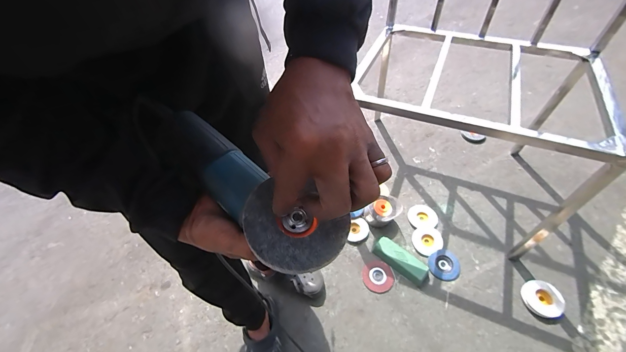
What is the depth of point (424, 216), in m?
0.995
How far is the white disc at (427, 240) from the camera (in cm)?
93.9
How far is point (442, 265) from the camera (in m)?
0.880
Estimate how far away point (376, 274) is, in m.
0.877
